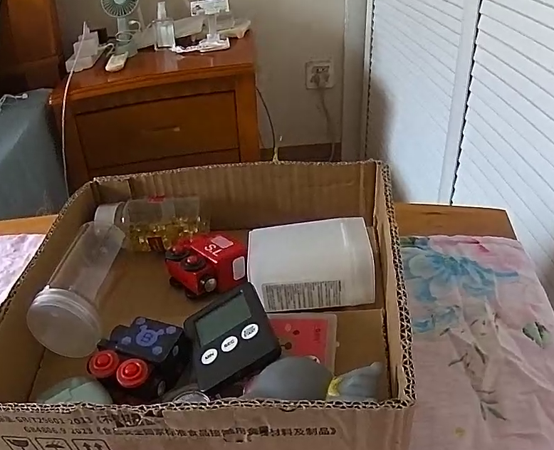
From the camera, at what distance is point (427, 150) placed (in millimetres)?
1050

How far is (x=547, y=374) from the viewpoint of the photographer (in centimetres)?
31.6

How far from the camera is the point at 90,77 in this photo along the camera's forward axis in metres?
1.20

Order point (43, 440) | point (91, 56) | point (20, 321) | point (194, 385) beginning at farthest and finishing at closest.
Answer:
point (91, 56)
point (20, 321)
point (194, 385)
point (43, 440)

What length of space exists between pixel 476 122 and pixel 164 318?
578mm

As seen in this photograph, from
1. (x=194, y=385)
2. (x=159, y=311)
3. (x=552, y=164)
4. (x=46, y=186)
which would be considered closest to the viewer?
(x=194, y=385)

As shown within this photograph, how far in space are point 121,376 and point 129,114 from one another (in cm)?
98.5

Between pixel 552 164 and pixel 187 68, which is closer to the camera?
pixel 552 164

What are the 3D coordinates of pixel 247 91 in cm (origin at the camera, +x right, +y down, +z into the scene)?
(-7.2, -30.6, 119.0)

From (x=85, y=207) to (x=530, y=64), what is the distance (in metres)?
0.51

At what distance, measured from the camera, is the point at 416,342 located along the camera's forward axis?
1.168 feet

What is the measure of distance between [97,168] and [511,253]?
105.3cm

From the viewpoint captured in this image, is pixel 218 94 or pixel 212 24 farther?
pixel 212 24

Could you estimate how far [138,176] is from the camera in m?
0.45

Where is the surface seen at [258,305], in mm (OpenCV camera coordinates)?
(-11, 48, 316)

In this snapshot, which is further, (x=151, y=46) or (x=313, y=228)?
(x=151, y=46)

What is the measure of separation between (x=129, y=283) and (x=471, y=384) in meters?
0.27

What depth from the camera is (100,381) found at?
30.2cm

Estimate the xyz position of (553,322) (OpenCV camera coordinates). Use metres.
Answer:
(0.210, 0.069, 0.362)

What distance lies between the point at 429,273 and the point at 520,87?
1.115 ft

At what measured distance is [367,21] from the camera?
1.46m

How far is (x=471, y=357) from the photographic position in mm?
335

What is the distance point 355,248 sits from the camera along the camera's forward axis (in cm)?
34.6
